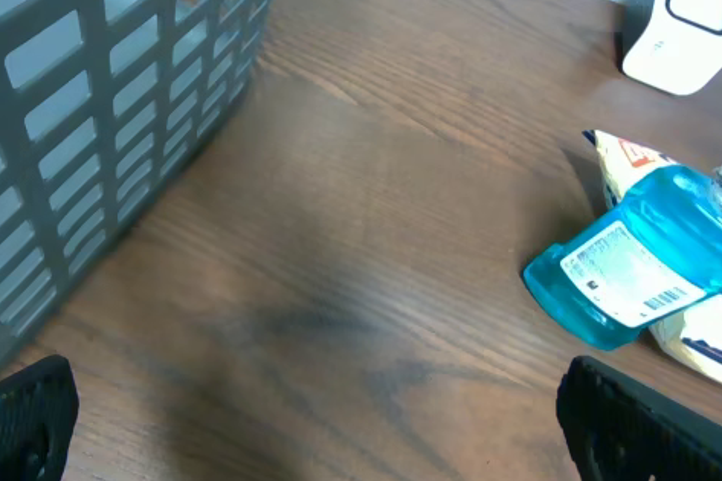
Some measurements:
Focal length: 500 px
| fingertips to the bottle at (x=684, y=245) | 25.1 cm |
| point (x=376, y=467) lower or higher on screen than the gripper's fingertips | lower |
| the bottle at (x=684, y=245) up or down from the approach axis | down |
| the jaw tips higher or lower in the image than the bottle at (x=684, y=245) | lower |
